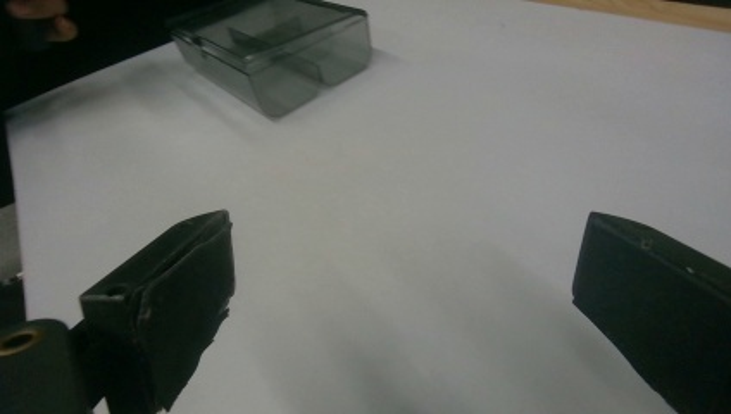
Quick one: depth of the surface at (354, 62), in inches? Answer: roughly 13.4 inches
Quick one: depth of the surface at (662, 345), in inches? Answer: roughly 2.7 inches
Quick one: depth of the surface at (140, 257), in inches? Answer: roughly 2.6 inches
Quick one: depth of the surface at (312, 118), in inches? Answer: roughly 12.1 inches
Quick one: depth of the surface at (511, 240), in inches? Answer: roughly 7.6 inches
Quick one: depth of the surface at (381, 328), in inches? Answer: roughly 6.8 inches
